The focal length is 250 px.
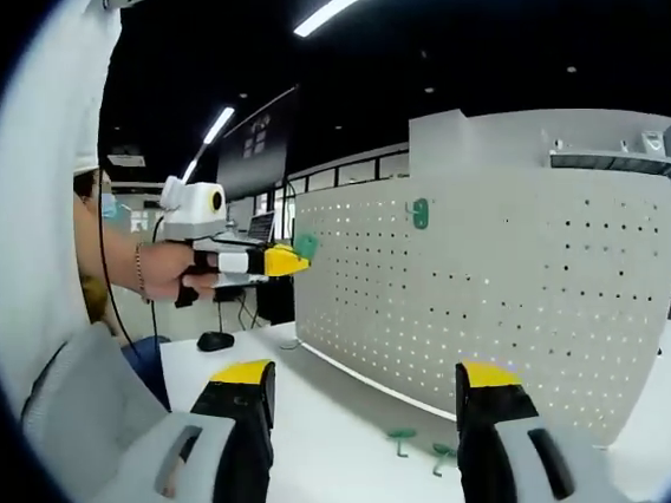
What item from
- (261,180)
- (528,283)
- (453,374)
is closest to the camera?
(528,283)

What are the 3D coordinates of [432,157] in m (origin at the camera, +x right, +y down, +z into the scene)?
(1.151, -1.134, 2.691)

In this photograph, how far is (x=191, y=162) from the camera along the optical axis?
4.336 metres

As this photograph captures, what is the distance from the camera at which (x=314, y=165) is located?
4975 millimetres

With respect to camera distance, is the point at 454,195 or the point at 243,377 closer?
the point at 243,377

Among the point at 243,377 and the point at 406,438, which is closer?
the point at 243,377

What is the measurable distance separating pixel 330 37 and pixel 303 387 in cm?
263.3

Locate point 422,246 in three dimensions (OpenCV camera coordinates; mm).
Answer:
(124, -7, 345)

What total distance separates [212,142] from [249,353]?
4.075 meters

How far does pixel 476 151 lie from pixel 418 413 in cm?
289.8

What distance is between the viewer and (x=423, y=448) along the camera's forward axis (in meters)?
0.248

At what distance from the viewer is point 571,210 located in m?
0.184

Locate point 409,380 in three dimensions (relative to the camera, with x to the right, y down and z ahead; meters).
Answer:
(0.118, 0.216, 0.363)

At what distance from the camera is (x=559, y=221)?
19.8 centimetres

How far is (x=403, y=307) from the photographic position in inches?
14.68

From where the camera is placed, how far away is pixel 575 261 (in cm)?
18.2

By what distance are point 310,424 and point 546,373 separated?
1.113 ft

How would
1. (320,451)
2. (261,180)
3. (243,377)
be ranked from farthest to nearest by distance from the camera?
(261,180)
(320,451)
(243,377)

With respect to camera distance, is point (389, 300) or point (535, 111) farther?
point (535, 111)

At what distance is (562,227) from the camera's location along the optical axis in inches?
7.65

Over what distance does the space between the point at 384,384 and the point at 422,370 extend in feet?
0.306

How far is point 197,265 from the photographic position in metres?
0.255

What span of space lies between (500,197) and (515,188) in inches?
0.95
